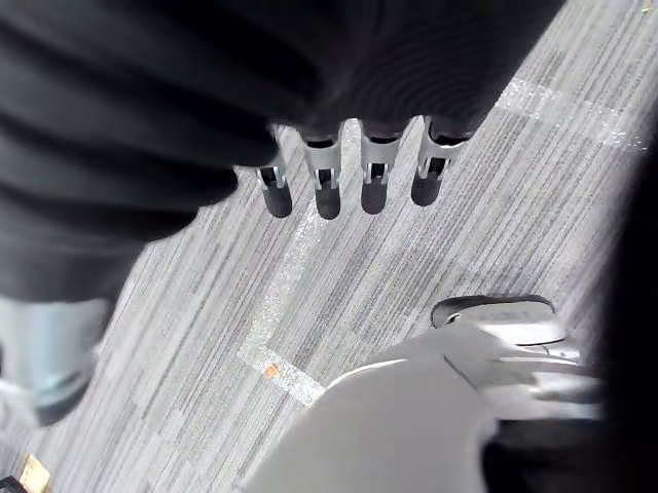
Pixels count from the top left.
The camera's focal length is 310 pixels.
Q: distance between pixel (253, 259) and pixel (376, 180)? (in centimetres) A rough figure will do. 54 cm
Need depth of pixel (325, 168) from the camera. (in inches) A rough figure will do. Its depth is about 6 in.
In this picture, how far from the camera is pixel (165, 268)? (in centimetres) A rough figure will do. Maybe 73 cm.
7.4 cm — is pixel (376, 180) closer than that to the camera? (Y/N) N
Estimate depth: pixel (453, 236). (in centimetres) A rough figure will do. Pixel (453, 236) sits about 54 cm away.
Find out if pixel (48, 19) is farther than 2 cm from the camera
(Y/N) Y
